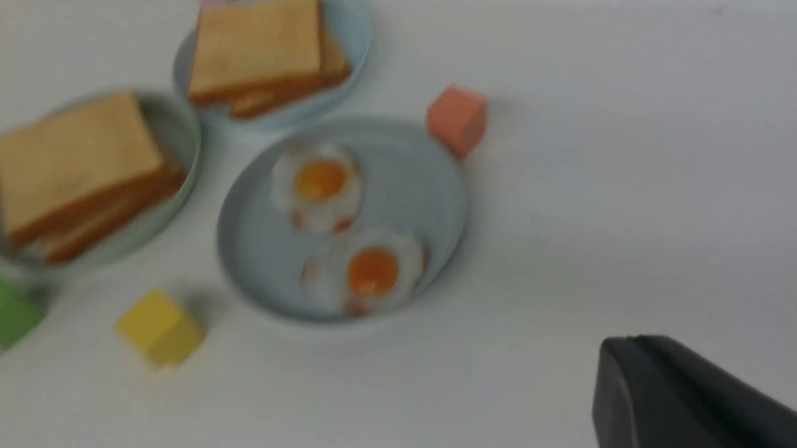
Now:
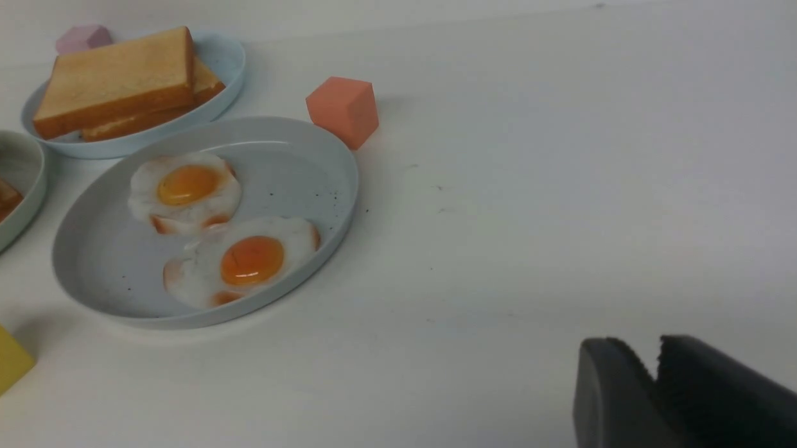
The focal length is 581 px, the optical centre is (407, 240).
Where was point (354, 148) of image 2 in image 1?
[462, 157]
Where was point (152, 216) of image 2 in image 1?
[291, 210]
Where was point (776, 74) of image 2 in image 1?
out of view
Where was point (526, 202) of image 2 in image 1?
[613, 249]
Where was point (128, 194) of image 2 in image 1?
[270, 181]
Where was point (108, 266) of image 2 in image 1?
[257, 252]
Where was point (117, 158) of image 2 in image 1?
[259, 138]
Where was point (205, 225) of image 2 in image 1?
[334, 227]
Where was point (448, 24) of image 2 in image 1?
[569, 10]
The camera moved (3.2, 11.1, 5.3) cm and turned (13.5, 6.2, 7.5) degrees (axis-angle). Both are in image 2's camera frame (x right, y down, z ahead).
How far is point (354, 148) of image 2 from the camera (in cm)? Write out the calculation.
In image 1: (462, 157)
Lens distortion: small
Without the rotation = (462, 157) rotated by (-13.5, -6.2, -7.5) degrees = (396, 292)
Parallax in y = 292 - 148 = 144 px
Pixels from centre = 292 - 240 = 52 px
Depth = (focal length * move down - pixels from centre * move ahead) / parallax = (581 * 11.1 - 52 * 5.3) / 144 = (6449.1 - 275.6) / 144 = 6173.5 / 144 = 42.9 cm
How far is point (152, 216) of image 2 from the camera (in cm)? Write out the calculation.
In image 1: (291, 210)
Lens distortion: small
Without the rotation = (291, 210) rotated by (-13.5, -6.2, -7.5) degrees = (227, 370)
Parallax in y = 370 - 216 = 154 px
Pixels from centre = 370 - 240 = 130 px
Depth = (focal length * move down - pixels from centre * move ahead) / parallax = (581 * 11.1 - 130 * 5.3) / 154 = (6449.1 - 689) / 154 = 5760.1 / 154 = 37.4 cm
